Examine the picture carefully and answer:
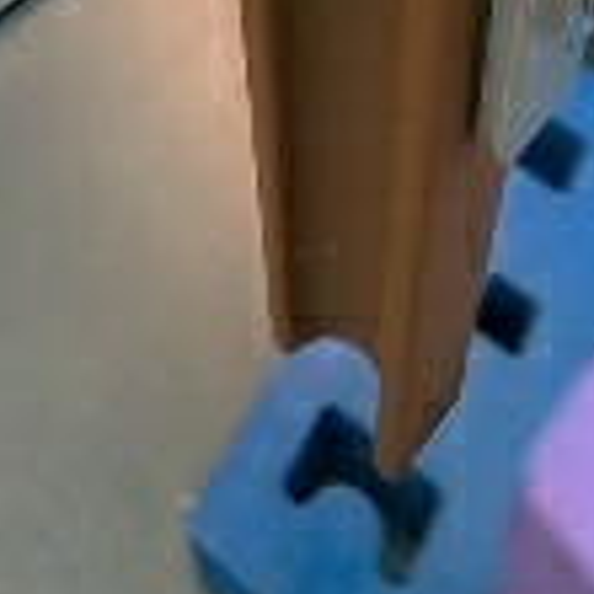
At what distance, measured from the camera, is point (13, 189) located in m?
0.42

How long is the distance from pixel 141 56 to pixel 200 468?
181mm

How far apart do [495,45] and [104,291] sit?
0.31m

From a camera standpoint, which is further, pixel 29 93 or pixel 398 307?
pixel 29 93

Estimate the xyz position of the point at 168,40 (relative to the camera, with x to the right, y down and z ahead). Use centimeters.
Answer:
(-7.0, -10.6, 45.7)

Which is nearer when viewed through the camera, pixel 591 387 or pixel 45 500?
pixel 591 387

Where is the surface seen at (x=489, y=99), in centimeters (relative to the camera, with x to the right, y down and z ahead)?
(2.9, -2.2, 12.1)

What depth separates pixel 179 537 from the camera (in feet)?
1.16

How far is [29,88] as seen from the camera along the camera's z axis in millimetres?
445

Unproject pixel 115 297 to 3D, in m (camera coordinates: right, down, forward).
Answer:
(-0.083, -0.001, 0.395)

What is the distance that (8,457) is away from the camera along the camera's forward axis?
1.204ft

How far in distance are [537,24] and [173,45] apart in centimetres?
37.2

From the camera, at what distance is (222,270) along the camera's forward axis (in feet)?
1.31

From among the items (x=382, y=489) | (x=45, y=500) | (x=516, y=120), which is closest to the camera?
(x=516, y=120)

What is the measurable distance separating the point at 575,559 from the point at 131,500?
0.21 metres

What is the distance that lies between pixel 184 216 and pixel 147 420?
0.08 m

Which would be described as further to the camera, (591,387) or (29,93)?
(29,93)

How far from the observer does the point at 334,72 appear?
0.508 ft

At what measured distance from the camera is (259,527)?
30.0cm

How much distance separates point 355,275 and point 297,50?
55mm

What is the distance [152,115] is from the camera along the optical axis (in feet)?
1.43

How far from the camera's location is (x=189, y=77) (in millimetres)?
445

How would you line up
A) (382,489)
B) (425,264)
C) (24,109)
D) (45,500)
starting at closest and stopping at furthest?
(425,264), (382,489), (45,500), (24,109)
